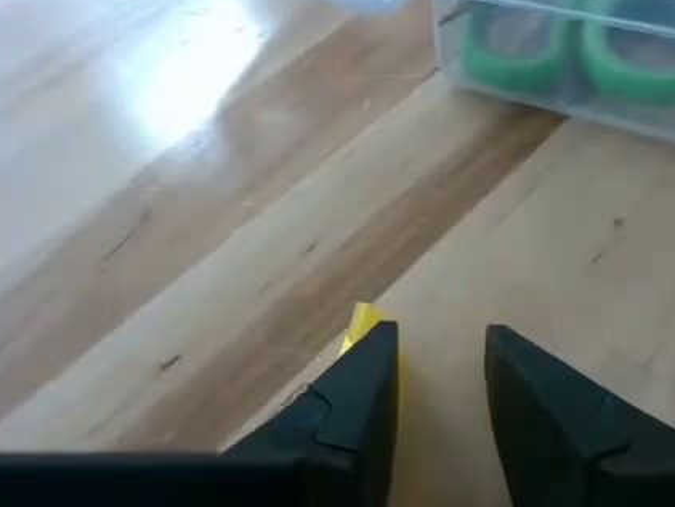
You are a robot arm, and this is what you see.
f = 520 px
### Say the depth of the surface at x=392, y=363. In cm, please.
8.8 centimeters

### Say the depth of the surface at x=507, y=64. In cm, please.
14.3 centimeters

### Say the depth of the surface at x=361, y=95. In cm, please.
15.9 centimeters

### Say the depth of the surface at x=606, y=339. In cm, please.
10.6 centimeters

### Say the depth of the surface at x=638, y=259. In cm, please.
11.6 centimeters

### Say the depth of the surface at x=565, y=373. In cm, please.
7.7 centimeters

